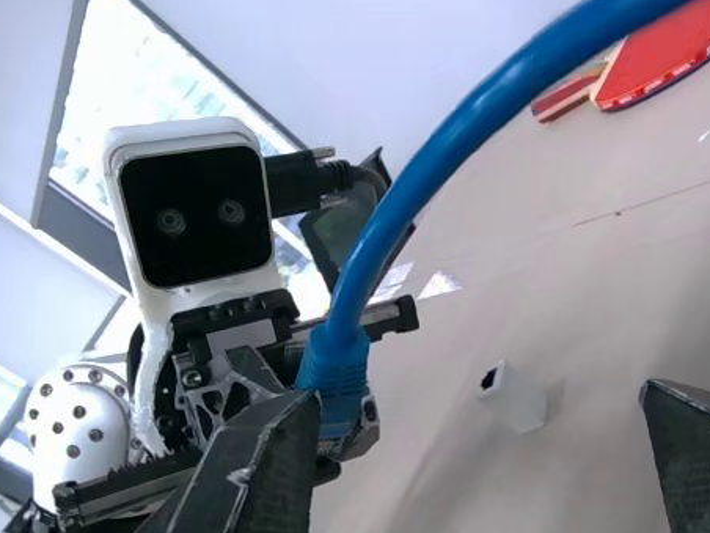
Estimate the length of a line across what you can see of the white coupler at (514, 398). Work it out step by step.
True span ≈ 2.6 cm
Edges: (498, 421), (530, 378)
Apparent span = √((530 - 498)² + (421 - 378)²) = 54 px
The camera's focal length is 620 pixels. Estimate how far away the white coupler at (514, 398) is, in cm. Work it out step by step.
Distance = focal length × true span / apparent span = 620 × 2.6 / 54 = 29.9 cm
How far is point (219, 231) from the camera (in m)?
0.201
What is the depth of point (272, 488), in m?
0.074
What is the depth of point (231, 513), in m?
0.064
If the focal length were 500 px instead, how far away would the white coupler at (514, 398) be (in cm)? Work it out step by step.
Distance = focal length × true span / apparent span = 500 × 2.6 / 54 = 24.1 cm
